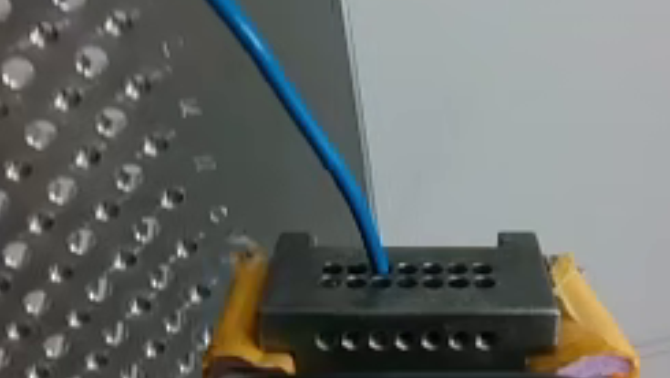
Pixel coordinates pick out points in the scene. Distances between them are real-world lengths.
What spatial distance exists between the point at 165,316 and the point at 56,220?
0.051 metres

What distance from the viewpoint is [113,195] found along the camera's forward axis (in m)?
0.260

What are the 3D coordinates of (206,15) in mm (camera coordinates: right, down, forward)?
(-36, -49, 234)

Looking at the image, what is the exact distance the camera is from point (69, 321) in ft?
0.936

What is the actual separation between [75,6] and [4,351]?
12.7 cm

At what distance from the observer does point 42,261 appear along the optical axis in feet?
0.885

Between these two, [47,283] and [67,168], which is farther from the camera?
[47,283]

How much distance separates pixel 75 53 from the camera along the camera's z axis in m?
0.235

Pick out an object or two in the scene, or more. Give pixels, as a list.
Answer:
- cable (280,89)

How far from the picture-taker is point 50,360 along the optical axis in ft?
0.954

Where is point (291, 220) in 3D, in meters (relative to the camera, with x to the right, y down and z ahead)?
(-0.014, 0.010, 0.274)

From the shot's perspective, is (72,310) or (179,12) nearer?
(179,12)

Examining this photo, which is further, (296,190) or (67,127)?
(296,190)

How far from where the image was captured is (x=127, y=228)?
267 millimetres

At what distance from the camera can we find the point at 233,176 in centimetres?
26.2

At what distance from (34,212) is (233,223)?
0.060 m

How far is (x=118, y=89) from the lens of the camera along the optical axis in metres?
0.242

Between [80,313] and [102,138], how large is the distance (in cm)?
7.0
